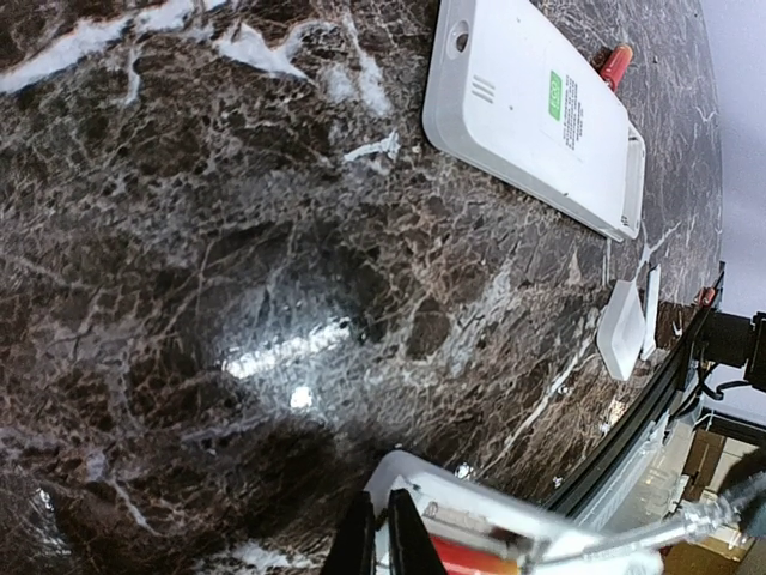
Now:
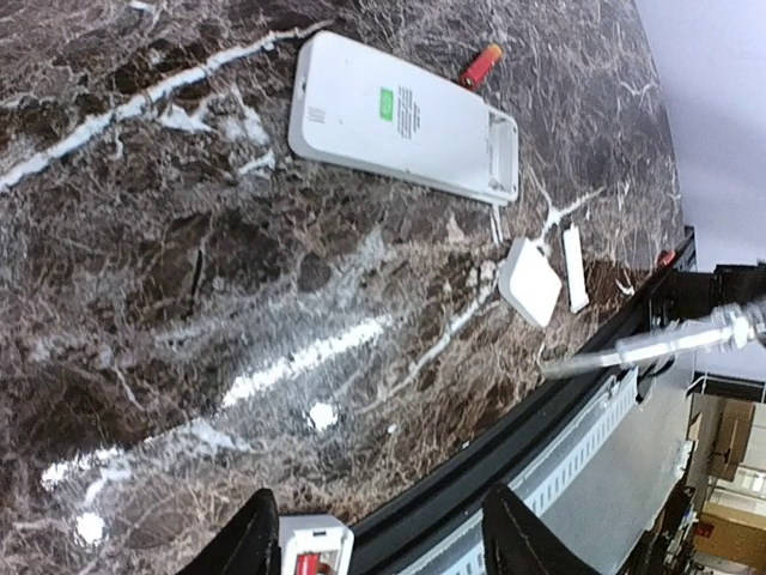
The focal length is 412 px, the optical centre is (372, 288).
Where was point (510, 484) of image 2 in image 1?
hidden
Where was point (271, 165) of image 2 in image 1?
[391, 155]
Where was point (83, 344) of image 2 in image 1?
[54, 445]
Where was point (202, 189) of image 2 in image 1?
[280, 182]
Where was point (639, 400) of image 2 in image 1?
[664, 442]
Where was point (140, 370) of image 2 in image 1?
[155, 484]
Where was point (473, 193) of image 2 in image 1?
[606, 227]
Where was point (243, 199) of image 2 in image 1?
[346, 206]
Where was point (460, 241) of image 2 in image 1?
[576, 283]
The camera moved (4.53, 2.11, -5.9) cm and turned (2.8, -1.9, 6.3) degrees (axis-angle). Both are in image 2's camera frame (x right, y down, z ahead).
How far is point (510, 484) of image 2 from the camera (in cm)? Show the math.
Same point in image 1: hidden, so can't triangulate
Depth ≈ 25.8 cm
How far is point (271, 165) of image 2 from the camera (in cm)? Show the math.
Same point in image 1: (391, 155)
Lens distortion: small
Without the rotation = (391, 155) rotated by (-2.8, 1.9, -6.3) degrees = (391, 175)
Disparity in x = 391 - 271 = 120 px
Pixels from centre = 391 - 372 = 19 px
Depth = (focal length × move right - pixels from centre × move ahead) / disparity = (412 × 4.53 - 19 × (-5.9)) / 120 = (1866.36 - (-112.1)) / 120 = 1978.46 / 120 = 16.5 cm
